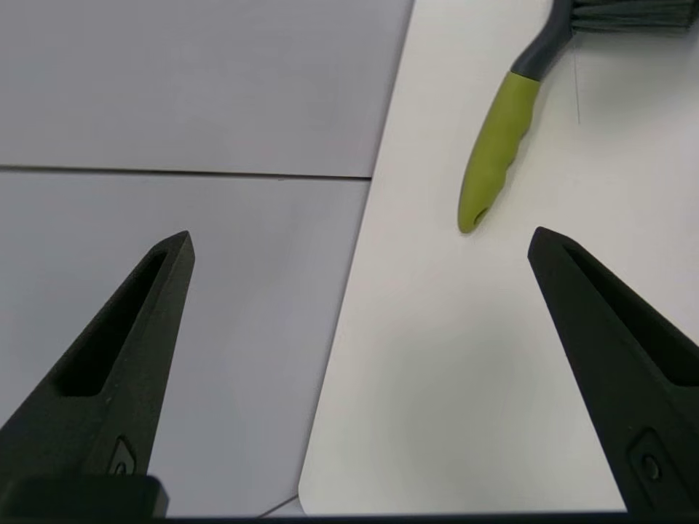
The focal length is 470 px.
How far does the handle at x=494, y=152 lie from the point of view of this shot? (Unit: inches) 13.2 in from the camera.
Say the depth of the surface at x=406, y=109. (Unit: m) The surface at x=406, y=109 sits about 0.421 m away.
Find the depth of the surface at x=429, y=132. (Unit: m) I'd say 0.406 m.
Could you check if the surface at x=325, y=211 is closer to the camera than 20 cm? no
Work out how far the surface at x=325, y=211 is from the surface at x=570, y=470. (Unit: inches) Just about 11.3 in.
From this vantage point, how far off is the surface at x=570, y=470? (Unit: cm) Maybe 34.5 cm.
